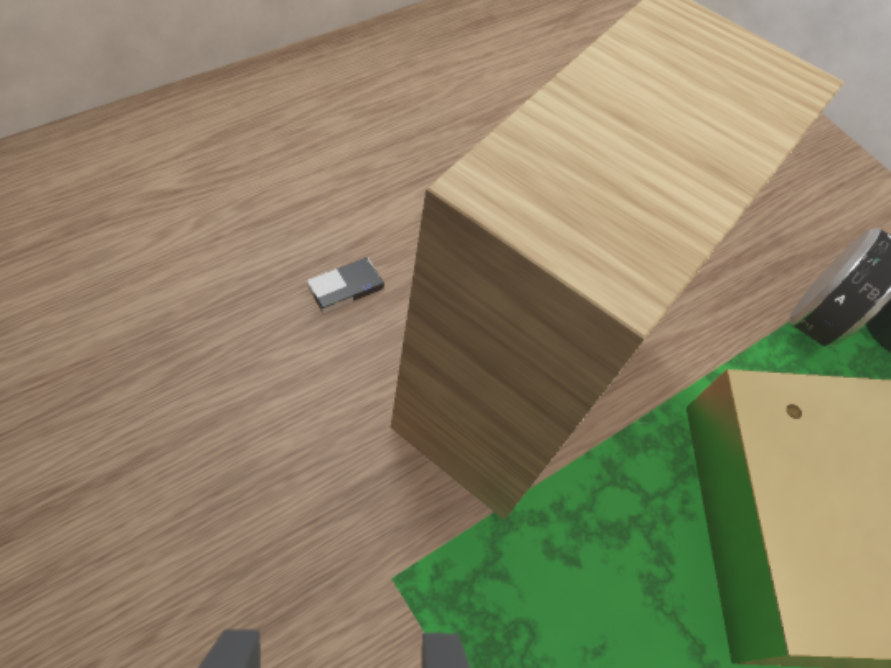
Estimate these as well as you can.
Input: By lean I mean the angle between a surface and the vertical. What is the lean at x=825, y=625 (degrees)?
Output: approximately 90 degrees
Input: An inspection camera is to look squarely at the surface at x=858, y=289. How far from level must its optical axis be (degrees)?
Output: approximately 44 degrees
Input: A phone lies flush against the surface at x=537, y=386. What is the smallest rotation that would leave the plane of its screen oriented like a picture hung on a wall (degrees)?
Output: approximately 0 degrees
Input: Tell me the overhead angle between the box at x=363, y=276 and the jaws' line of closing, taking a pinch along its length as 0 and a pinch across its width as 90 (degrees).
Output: approximately 30 degrees
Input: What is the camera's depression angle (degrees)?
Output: approximately 58 degrees
